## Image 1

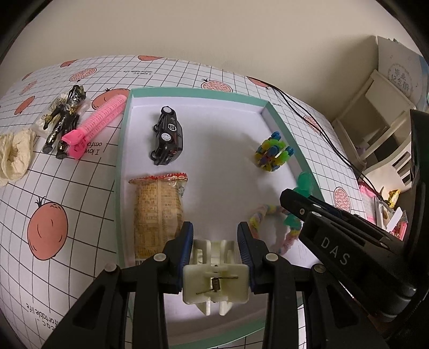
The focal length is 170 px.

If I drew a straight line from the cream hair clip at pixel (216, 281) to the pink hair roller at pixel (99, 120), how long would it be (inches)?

8.1

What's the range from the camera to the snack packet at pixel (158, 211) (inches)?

4.8

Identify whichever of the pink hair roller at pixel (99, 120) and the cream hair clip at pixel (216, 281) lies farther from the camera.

pink hair roller

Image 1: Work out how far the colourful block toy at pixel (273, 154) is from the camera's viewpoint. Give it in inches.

7.1

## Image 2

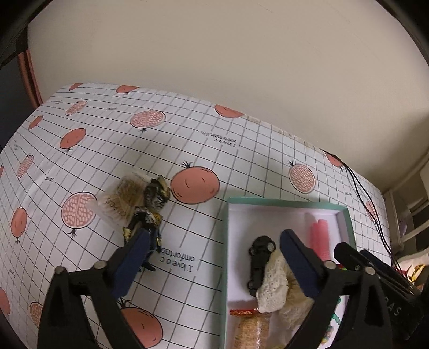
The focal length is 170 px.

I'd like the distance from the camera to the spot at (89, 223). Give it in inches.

6.9

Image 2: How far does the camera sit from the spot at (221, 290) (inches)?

6.3

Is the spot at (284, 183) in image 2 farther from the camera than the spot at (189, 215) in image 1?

Yes.

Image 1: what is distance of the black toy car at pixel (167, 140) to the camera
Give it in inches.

5.8

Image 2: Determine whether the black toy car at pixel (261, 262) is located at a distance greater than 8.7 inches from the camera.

No.

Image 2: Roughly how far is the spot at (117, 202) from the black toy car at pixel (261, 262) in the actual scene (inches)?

7.2

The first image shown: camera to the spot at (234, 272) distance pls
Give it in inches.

3.0

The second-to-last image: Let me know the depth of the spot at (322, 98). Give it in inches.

16.5

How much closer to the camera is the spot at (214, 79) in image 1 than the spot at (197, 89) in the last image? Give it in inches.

2.1

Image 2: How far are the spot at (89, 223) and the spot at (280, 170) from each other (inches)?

12.5

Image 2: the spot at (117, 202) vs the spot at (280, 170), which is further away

spot at (280, 170)

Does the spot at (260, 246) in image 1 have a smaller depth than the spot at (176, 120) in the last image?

Yes.

